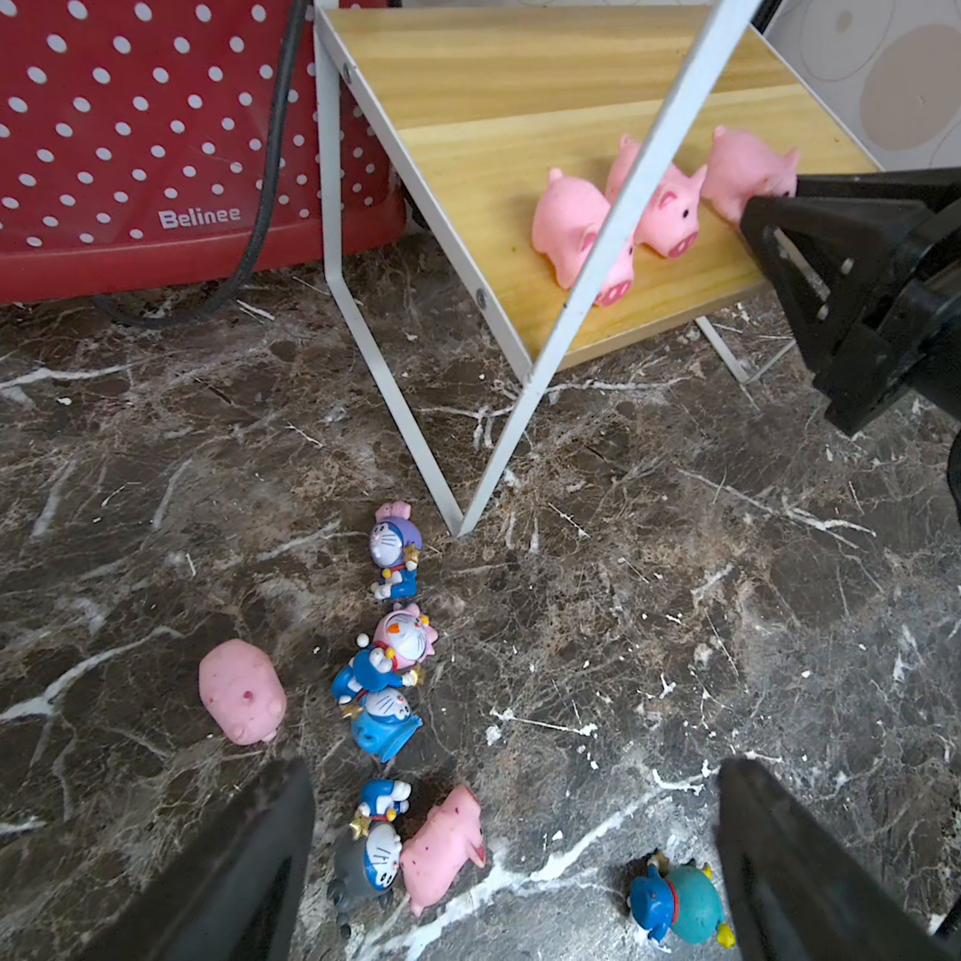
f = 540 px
If I put my fingers on the right side of the blue figurine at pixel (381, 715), from the camera's view, are they between the blue figurine and the pink pig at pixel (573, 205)? -> Yes.
Would a block dropped immediately to the image-right of the pink pig crowd the space between the pink pig and the blue figurine? -> No.
